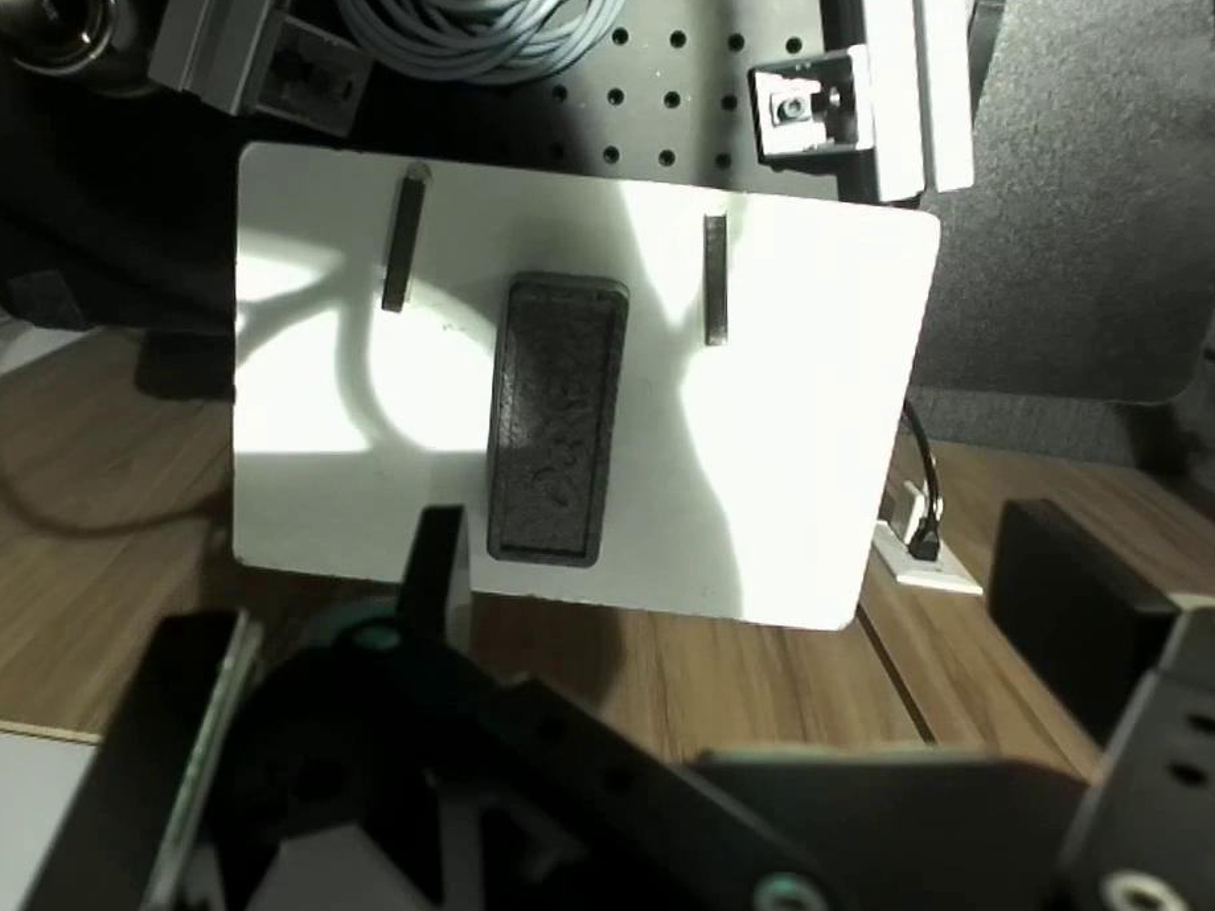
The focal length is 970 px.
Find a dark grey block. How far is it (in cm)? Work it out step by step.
Location: (557, 423)
Opposite edges: (534, 564), (568, 273)
Apparent size = sqrt((568 - 534)**2 + (564 - 273)**2) = 293 px
Real size ~ 13.3 cm
Depth = focal length * real size / apparent size = 970 * 13.3 / 293 = 44.0 cm
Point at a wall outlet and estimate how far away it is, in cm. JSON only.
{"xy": [928, 574], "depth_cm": 96.3}
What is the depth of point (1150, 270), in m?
0.478
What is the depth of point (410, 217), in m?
0.428
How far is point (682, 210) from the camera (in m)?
0.417
